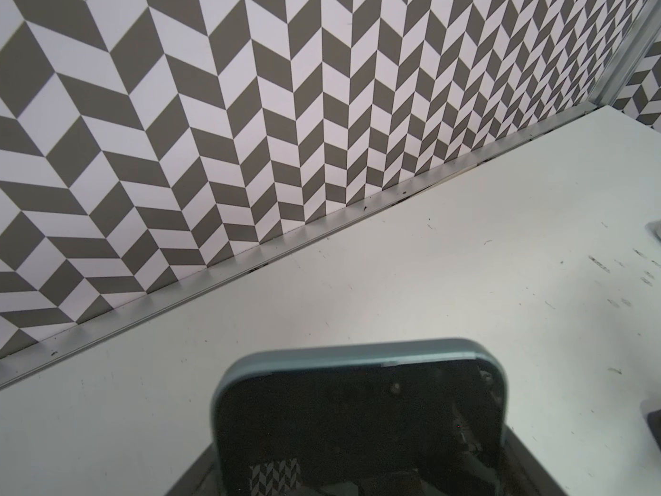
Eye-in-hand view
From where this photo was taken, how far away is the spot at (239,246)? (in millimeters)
Its depth is about 295 mm.

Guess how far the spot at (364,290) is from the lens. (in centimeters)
Roughly 27.0 cm.

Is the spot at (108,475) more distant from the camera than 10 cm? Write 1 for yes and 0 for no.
1

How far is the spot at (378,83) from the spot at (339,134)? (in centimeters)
That's roughly 5.0 cm.

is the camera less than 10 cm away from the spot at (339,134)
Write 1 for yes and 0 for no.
0

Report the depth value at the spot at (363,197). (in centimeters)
It's about 35.4 cm away.

